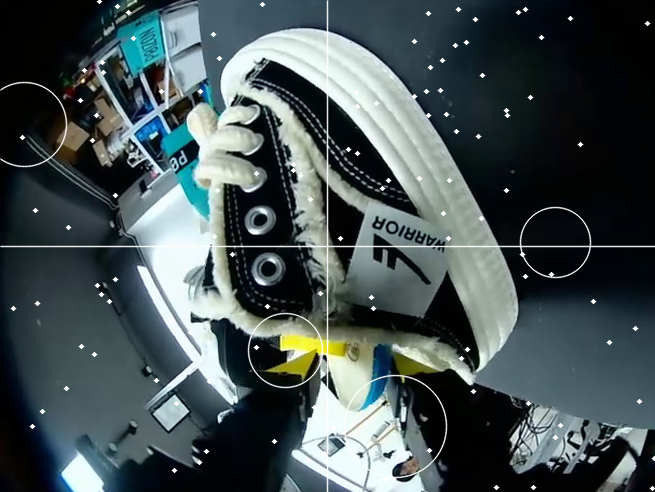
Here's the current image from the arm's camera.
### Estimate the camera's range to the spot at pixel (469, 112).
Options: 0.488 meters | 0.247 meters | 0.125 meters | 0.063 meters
0.063 meters

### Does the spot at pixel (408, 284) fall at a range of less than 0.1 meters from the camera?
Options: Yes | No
Yes

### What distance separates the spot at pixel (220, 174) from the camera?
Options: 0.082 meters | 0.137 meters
0.082 meters

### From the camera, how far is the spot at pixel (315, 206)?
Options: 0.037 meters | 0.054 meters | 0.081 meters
0.081 meters

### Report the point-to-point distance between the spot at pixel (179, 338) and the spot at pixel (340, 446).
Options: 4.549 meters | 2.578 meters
2.578 meters

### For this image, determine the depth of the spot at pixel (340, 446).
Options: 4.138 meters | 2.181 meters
2.181 meters

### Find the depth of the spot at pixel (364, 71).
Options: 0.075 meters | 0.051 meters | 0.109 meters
0.075 meters

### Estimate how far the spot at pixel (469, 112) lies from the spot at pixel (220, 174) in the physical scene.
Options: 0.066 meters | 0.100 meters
0.100 meters

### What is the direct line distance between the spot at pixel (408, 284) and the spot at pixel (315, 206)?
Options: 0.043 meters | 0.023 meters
0.043 meters

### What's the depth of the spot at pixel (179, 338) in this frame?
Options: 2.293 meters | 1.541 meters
2.293 meters

